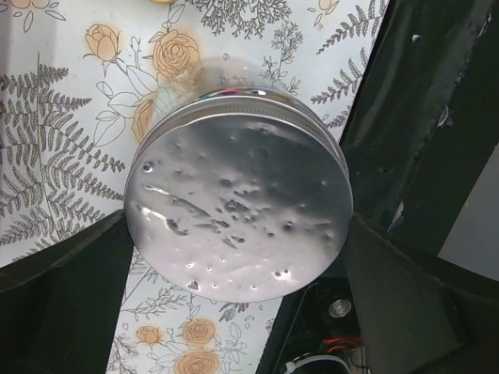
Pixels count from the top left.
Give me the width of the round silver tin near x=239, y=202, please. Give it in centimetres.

8.1

